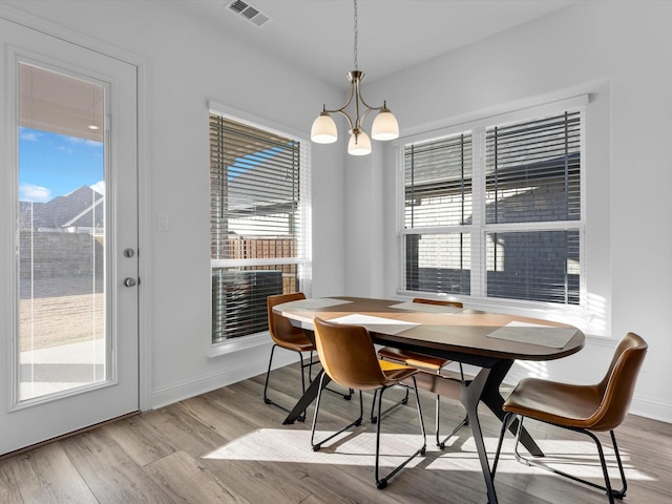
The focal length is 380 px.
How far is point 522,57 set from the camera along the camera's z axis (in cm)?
313

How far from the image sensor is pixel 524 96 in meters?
3.12

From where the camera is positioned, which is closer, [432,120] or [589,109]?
[589,109]

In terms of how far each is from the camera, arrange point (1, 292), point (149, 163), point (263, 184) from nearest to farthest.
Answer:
point (1, 292), point (149, 163), point (263, 184)

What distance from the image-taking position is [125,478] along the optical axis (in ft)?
6.36

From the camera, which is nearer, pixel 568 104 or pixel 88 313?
pixel 88 313

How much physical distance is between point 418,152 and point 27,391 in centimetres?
376

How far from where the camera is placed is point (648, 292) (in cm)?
260

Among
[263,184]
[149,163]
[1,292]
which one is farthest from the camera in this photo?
[263,184]

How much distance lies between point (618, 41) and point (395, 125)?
184cm

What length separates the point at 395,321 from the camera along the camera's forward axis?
2.17 m

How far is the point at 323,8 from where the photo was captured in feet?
9.58

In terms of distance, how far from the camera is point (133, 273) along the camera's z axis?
8.71 feet

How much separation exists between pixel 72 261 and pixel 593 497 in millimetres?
3128

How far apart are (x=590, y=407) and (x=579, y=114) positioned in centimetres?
236

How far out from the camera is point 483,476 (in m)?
1.87

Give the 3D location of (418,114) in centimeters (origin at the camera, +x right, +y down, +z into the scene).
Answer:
(82, -136, 376)

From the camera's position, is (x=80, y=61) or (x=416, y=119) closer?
(x=80, y=61)

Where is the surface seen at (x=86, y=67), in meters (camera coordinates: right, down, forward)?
(-1.59, -1.18, 2.42)

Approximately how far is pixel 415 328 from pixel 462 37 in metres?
2.70

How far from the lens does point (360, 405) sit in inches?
101

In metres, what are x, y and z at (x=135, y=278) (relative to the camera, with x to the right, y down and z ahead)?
(-1.40, 0.19, 2.66)

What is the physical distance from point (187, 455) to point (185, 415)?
555 mm
